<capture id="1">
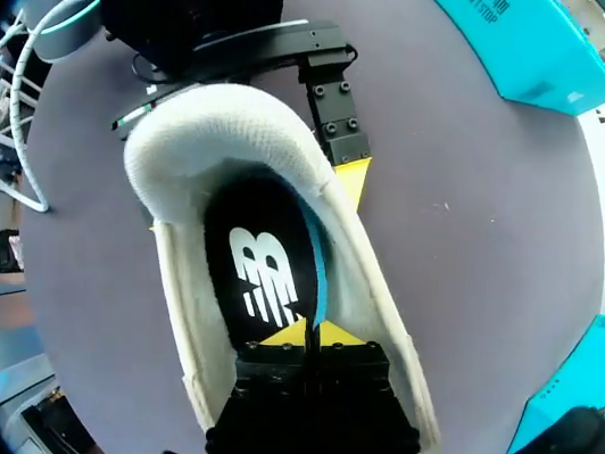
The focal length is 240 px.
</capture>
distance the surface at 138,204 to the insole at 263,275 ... 0.12 m.
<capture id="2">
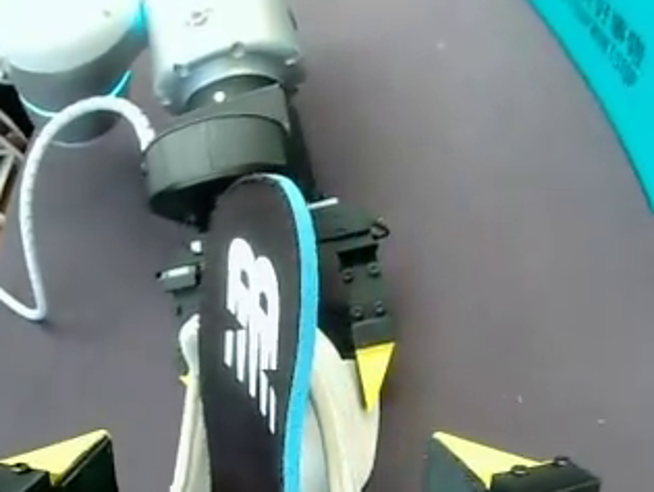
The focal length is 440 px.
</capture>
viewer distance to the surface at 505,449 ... 0.22 m.
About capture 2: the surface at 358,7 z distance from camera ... 0.43 m.
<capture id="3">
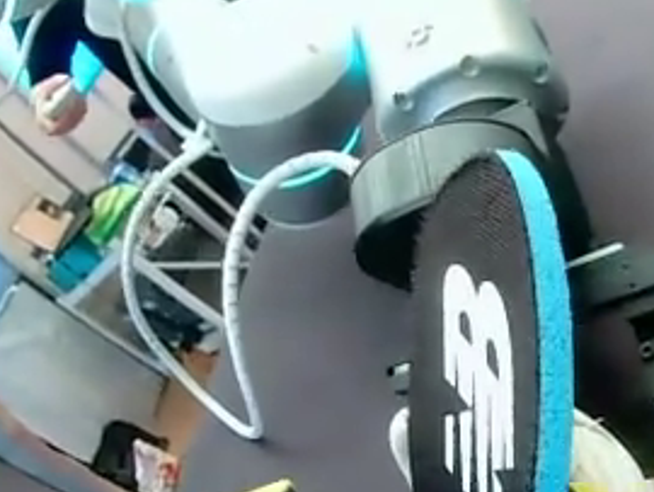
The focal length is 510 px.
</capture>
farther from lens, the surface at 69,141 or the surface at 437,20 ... The surface at 69,141.
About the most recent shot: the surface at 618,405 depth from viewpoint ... 0.15 m.
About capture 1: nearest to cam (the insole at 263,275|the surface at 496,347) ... The insole at 263,275.
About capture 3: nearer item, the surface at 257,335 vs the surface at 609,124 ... The surface at 609,124.
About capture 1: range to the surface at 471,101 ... 0.17 m.
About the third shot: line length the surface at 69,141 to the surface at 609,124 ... 2.78 m.
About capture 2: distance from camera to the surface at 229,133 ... 0.17 m.
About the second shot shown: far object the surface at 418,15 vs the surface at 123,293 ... The surface at 418,15.
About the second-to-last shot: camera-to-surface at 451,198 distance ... 0.30 m.
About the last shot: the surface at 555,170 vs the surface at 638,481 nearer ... The surface at 638,481.
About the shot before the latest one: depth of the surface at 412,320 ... 0.27 m.
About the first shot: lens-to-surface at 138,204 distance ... 0.16 m.
